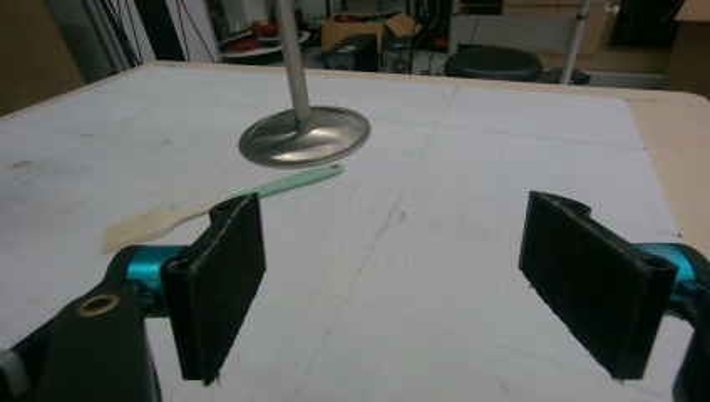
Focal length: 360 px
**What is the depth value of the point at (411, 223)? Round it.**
about 27 centimeters

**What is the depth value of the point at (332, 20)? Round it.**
about 281 centimeters

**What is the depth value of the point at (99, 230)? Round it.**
about 30 centimeters

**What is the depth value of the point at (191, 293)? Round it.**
about 7 centimeters

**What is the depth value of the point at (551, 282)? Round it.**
about 9 centimeters

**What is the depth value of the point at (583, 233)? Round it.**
about 8 centimeters

